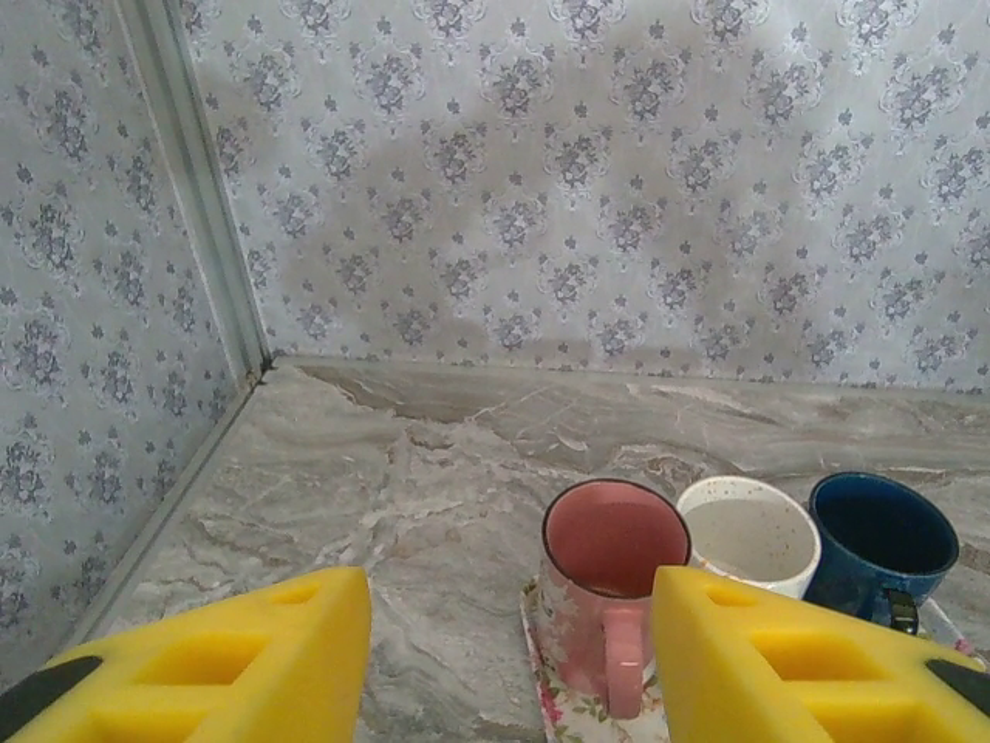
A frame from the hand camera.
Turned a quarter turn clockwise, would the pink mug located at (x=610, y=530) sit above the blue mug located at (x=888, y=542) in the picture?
yes
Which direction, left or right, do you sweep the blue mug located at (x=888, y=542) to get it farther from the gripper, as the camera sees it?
right
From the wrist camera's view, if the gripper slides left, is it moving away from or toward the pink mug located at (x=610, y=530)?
away from
